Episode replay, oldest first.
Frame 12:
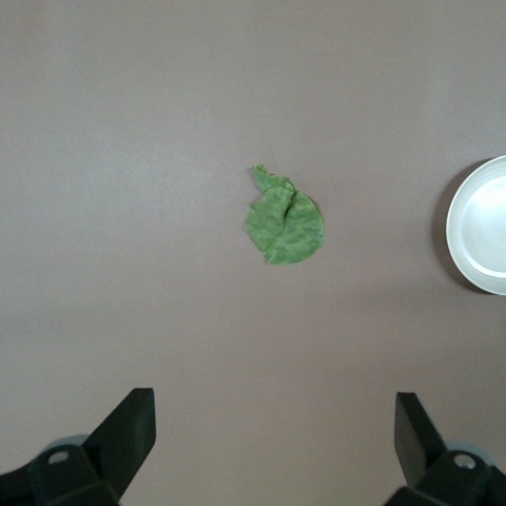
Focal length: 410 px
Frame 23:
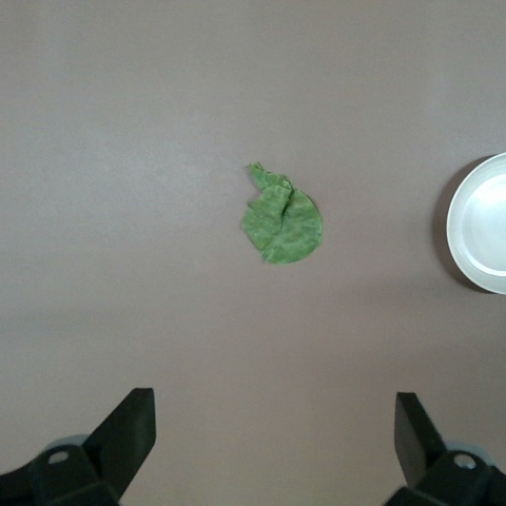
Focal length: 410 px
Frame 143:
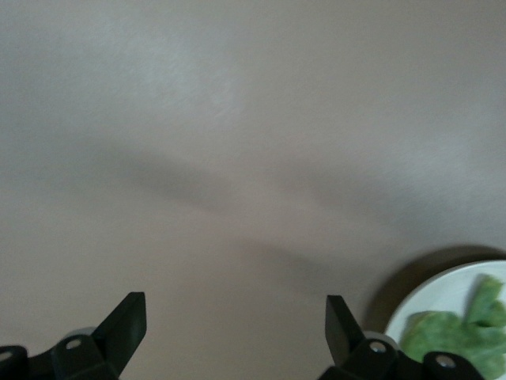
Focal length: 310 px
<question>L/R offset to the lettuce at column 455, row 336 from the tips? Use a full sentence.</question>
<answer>Laterally, the lettuce at column 455, row 336 lies away from the gripper tips by 204mm to the right.</answer>
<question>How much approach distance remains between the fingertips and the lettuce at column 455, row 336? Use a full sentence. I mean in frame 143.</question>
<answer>The lettuce at column 455, row 336 lies ahead of the gripper tips, along the gripper axis, by 122mm.</answer>
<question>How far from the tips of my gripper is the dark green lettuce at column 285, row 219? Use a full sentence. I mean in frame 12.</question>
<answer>The dark green lettuce at column 285, row 219 sits 432mm from the gripper's fingertips.</answer>
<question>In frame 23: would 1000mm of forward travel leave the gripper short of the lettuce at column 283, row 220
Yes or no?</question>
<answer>no</answer>
